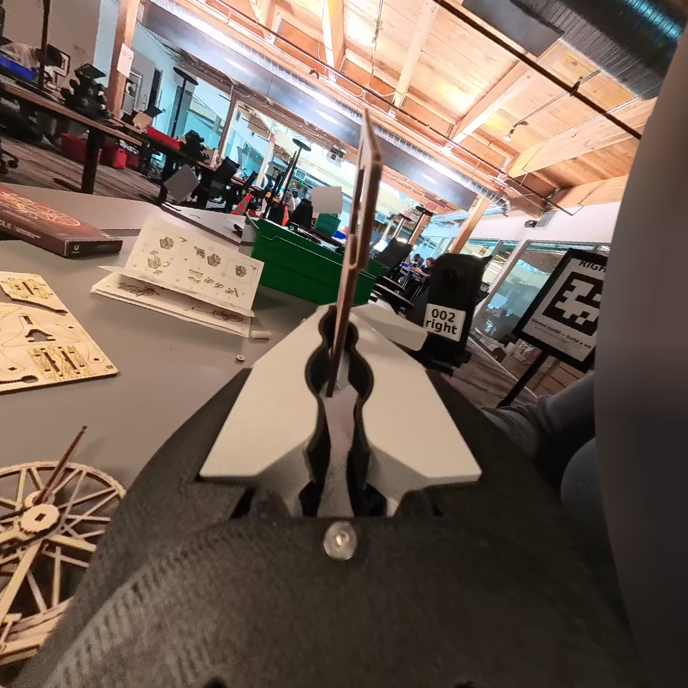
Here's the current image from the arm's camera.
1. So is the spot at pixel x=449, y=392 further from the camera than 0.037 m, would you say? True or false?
true
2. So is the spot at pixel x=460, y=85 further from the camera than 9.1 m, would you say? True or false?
false
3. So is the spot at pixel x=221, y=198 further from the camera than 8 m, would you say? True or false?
false
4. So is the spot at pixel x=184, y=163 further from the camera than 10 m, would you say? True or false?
false
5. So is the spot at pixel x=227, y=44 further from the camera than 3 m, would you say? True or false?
true
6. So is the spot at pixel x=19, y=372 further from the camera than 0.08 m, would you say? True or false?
true
